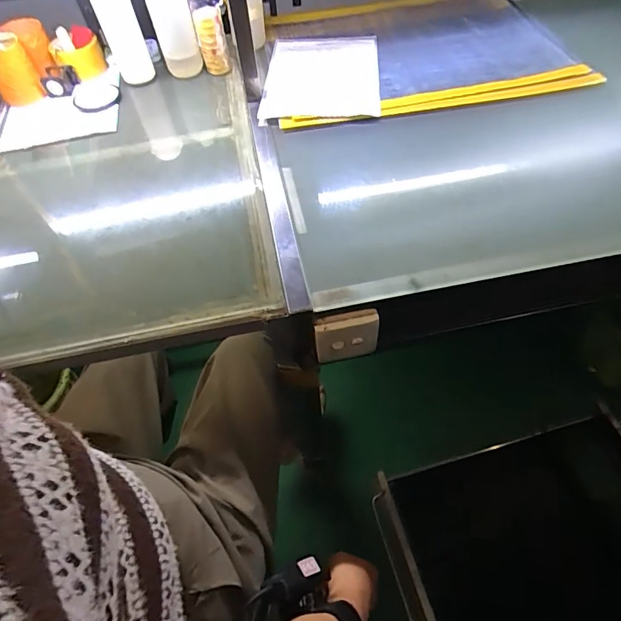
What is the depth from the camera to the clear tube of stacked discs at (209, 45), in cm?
81.4
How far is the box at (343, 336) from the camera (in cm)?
59.3
